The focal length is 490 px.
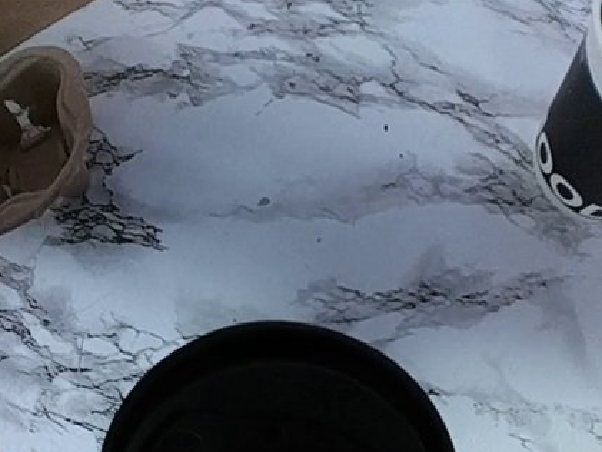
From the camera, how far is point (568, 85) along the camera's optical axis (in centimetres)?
17.7

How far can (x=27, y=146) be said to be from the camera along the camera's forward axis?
0.27 meters

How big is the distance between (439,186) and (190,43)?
16.6 cm

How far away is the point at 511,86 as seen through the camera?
25.2cm

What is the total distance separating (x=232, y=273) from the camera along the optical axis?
0.24 metres

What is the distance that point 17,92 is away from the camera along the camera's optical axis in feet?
0.80

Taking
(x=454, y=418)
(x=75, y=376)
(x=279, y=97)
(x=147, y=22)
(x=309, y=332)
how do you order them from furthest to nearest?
1. (x=147, y=22)
2. (x=279, y=97)
3. (x=75, y=376)
4. (x=454, y=418)
5. (x=309, y=332)

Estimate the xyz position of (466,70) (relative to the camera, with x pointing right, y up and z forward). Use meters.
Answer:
(0.092, 0.087, 0.256)

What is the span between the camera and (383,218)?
9.32 inches

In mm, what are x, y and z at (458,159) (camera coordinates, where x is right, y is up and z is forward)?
(80, 35, 242)

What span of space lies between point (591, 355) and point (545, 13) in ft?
0.67

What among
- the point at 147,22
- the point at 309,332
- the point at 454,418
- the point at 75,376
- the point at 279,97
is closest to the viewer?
the point at 309,332

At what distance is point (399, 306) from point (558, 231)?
0.09 m

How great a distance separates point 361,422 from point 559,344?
0.16 meters

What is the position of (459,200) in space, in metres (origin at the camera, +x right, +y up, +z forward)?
(0.078, 0.013, 0.236)

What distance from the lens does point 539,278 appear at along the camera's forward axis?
221 mm

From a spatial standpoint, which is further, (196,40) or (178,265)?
(196,40)

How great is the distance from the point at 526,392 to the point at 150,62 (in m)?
0.27

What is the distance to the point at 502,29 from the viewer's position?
0.864ft

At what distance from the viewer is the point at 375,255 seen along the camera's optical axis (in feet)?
0.76

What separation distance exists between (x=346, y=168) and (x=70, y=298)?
0.16 metres

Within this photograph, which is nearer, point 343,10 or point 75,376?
point 75,376
